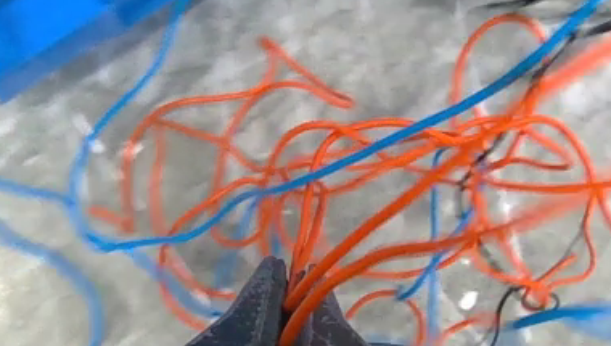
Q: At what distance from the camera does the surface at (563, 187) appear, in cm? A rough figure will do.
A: About 29 centimetres from the camera.
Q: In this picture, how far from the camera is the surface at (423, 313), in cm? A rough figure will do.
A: Its depth is about 27 centimetres.
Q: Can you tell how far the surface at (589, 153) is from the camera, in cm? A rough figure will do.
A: 30 centimetres from the camera.
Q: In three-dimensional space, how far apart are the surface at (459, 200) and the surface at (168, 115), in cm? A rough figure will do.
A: Roughly 12 centimetres.
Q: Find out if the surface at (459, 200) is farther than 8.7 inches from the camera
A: Yep
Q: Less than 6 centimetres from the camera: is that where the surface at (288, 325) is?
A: Nope
